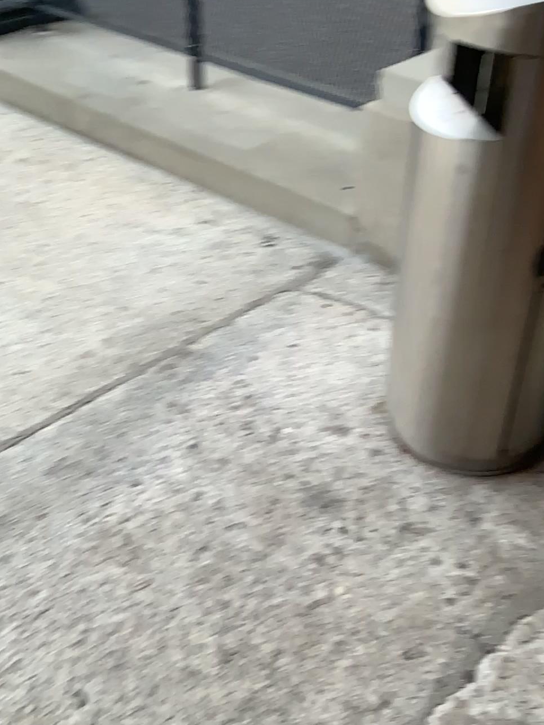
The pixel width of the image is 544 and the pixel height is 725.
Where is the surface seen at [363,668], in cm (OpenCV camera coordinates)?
(17, 56, 164)

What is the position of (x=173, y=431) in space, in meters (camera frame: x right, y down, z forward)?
(-0.24, 0.17, 2.17)

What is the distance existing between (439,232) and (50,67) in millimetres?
2816

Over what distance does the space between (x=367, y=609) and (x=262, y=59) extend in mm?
2335

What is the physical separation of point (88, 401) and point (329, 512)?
70cm

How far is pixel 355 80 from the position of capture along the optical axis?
123 inches

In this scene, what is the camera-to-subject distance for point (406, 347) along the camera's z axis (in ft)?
6.62

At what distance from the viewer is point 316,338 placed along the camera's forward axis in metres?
2.50

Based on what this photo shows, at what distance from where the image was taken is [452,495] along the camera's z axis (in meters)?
2.00

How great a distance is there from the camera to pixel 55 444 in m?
2.13

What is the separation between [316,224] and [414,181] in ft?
3.36

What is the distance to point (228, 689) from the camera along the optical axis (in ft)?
5.25

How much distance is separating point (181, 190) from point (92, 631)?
1948 mm

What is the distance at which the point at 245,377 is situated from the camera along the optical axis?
2.35 meters

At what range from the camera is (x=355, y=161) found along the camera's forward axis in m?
2.93

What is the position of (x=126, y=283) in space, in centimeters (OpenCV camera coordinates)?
(-44, -24, 274)

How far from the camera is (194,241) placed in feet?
9.71

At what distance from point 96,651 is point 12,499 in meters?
0.47
